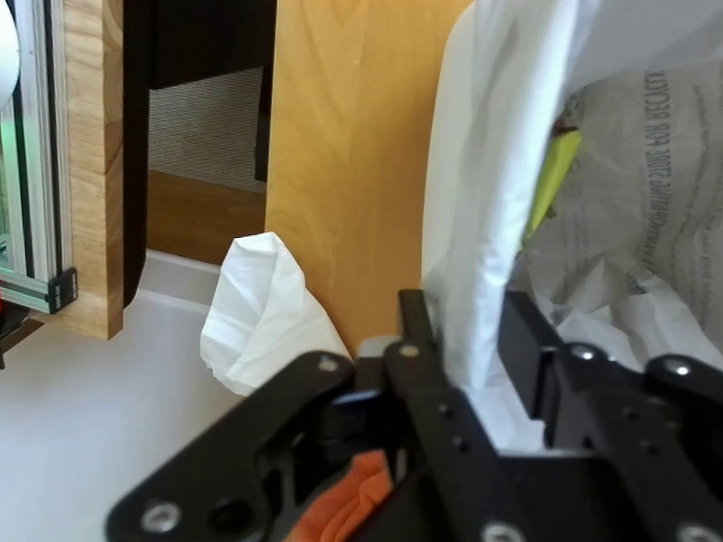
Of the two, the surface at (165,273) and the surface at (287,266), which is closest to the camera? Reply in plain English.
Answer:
Between the surface at (287,266) and the surface at (165,273), the nearer to the camera turns out to be the surface at (287,266).
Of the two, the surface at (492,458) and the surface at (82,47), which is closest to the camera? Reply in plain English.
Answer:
Between the surface at (82,47) and the surface at (492,458), the nearer to the camera turns out to be the surface at (492,458).
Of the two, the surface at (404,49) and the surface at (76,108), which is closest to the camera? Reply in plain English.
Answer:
Between the surface at (76,108) and the surface at (404,49), the nearer to the camera turns out to be the surface at (404,49).
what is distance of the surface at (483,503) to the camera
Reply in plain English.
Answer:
Measured from the camera, the surface at (483,503) is 7.4 cm away.
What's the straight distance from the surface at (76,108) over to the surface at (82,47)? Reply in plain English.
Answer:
The real-world distance between the surface at (76,108) and the surface at (82,47) is approximately 5.2 cm.
